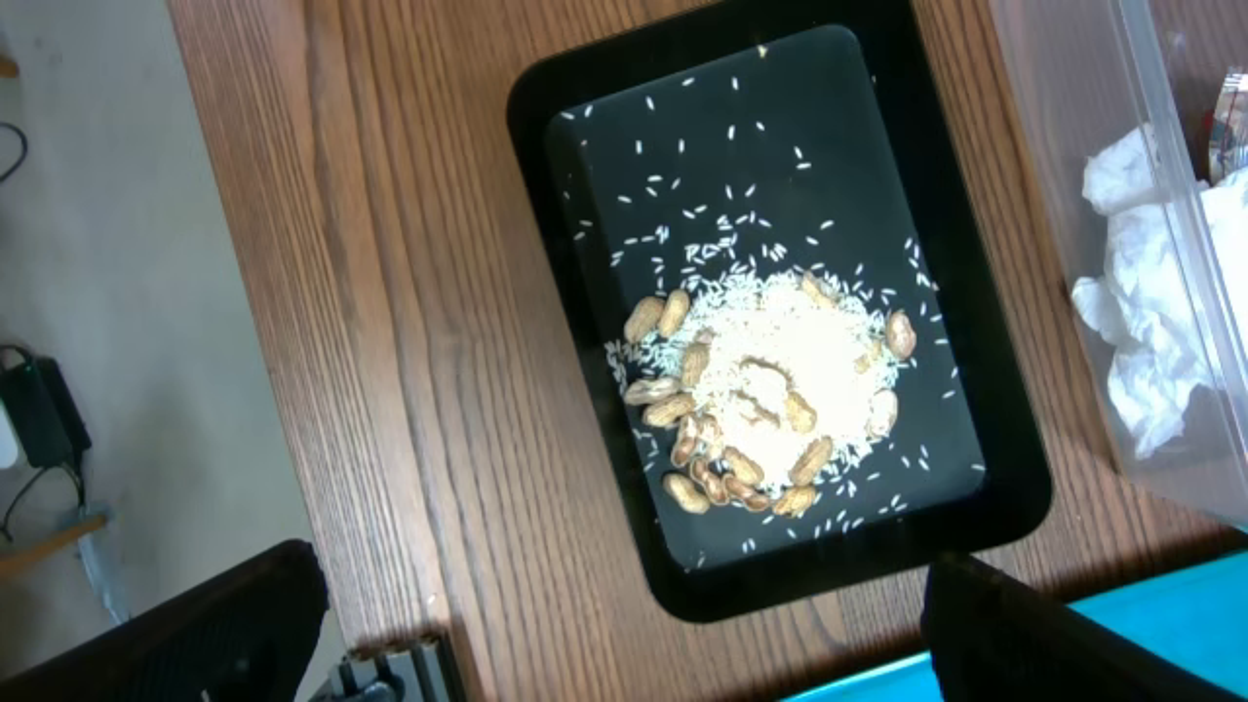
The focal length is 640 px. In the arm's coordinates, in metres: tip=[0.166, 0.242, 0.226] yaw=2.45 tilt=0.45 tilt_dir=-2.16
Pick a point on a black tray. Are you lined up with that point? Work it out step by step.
Black tray: at (864, 116)
Spot straight below the gripper: (646, 413)
Offset right in the picture ≈ 0.108 m
Offset up in the picture ≈ 0.150 m
Picture right, in the arm's axes = (cos(yaw), sin(yaw)) = (cos(2.45), sin(2.45)) = (-0.770, 0.638)
Picture up, in the arm's axes = (-sin(yaw), cos(yaw)) = (-0.638, -0.770)
Move = offset right × picture right + offset up × picture up = 0.108 × (-0.770, 0.638) + 0.150 × (-0.638, -0.770) = (-0.179, -0.047) m
Target = tip + move = (0.166, 0.242) + (-0.179, -0.047) = (-0.013, 0.195) m
Length of the move = √((-0.179)² + (-0.047)²) = 0.185 m
Lined up (within 0.02 m)? 0.185 ≥ 0.02, so no
